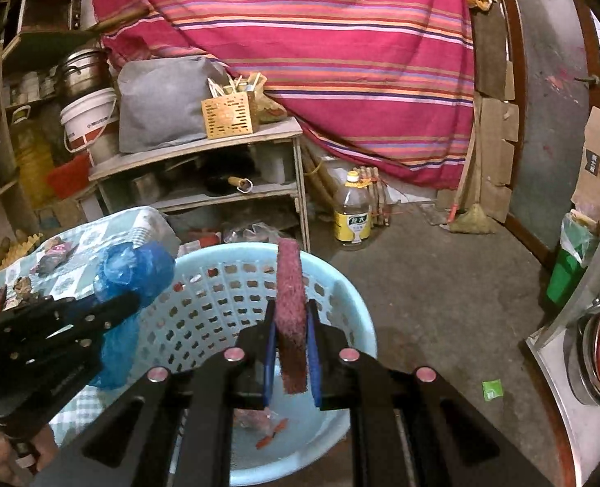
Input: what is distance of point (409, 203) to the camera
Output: 1379 millimetres
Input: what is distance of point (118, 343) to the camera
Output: 124 millimetres
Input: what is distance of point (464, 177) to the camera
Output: 1103 millimetres
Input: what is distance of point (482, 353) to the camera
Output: 604 millimetres
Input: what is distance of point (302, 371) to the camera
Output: 117 millimetres
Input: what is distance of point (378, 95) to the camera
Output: 925 millimetres
